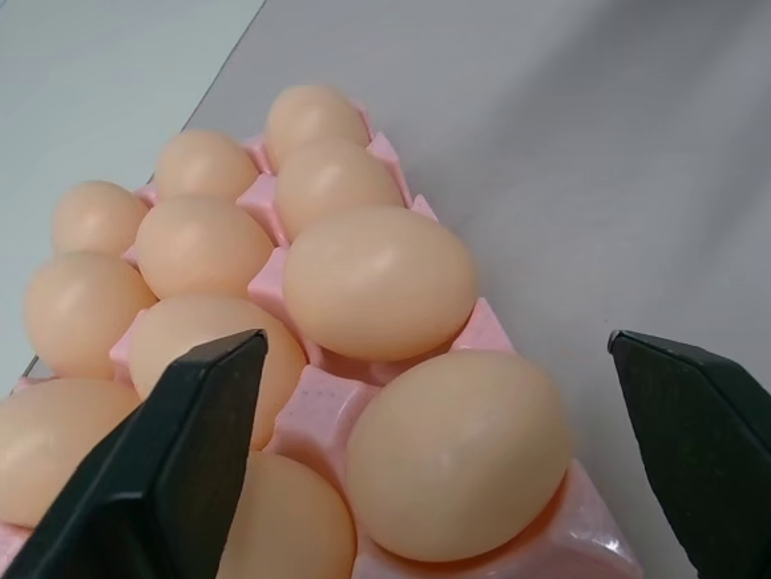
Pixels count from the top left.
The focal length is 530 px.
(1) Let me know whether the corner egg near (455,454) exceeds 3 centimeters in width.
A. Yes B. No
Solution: A.
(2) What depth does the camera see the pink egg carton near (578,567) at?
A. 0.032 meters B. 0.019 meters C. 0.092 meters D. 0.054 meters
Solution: C.
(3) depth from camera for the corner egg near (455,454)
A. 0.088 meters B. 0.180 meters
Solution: A.
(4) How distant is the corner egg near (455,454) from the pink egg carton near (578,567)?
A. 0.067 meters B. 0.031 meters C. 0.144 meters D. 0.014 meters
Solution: B.
